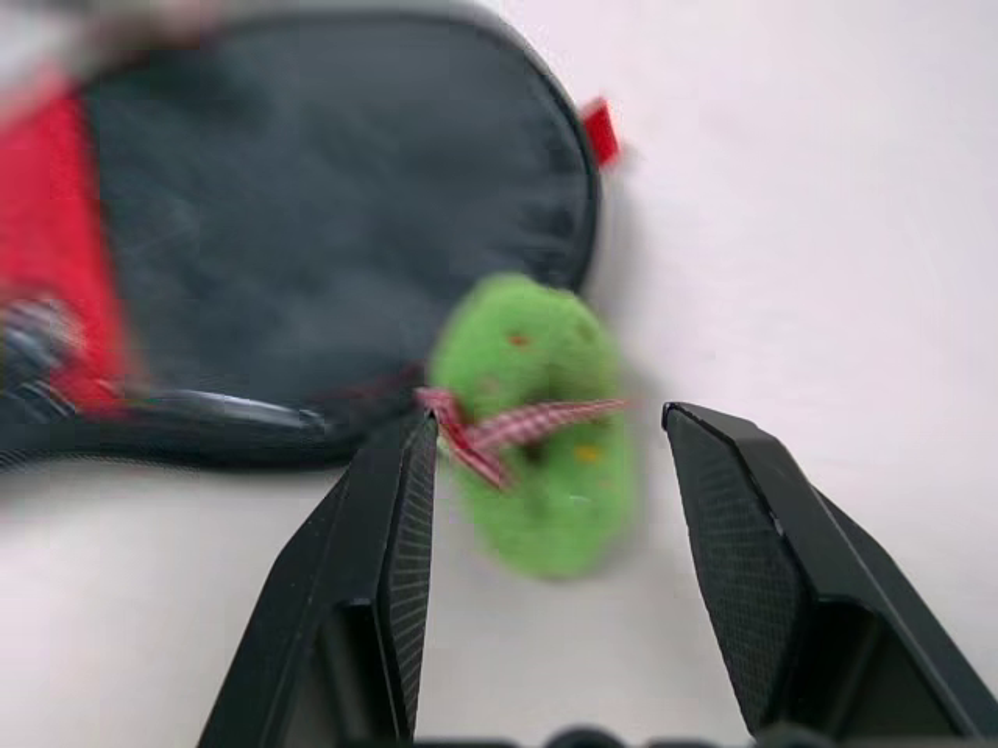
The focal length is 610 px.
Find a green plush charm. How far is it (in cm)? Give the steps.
Location: (524, 385)
Opposite edges: (452, 460), (618, 392)
Size in the image = sqrt((618 - 452)^2 + (460 - 392)^2) = 179 px
Physical size ≈ 5.1 cm
Distance = focal length * physical size / size in the image = 610 * 5.1 / 179 = 17.4 cm
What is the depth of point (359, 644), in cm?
6.2
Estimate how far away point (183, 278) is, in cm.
19.4
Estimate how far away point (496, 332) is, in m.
0.160
